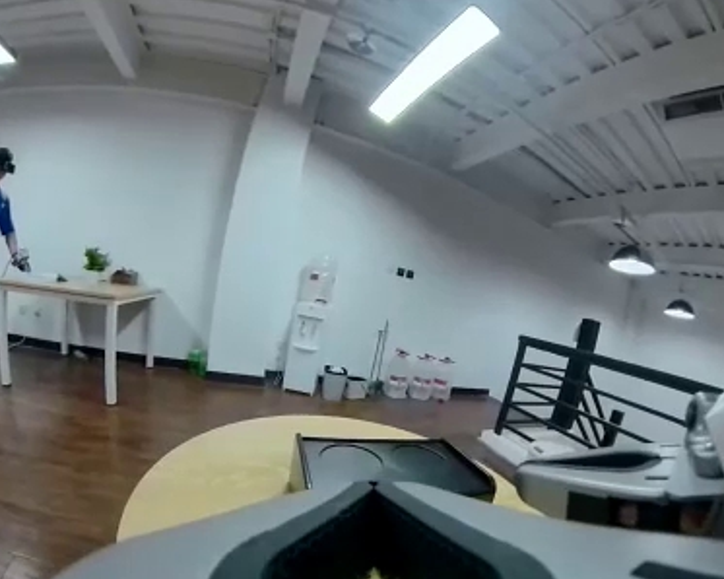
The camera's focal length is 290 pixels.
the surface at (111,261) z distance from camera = 2250 millimeters.
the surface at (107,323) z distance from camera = 1533 millimeters.
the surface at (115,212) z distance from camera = 2246 millimeters.
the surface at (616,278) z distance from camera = 4429 millimeters.
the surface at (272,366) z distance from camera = 2721 millimeters.
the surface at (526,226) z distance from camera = 3668 millimeters.
